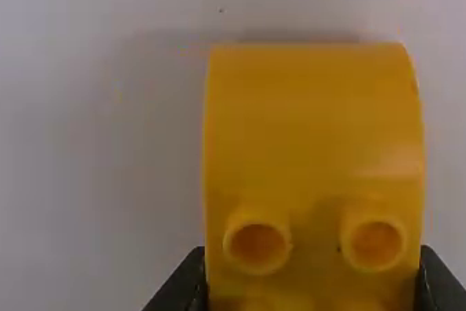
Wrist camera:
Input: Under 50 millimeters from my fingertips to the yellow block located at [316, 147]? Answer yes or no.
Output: yes
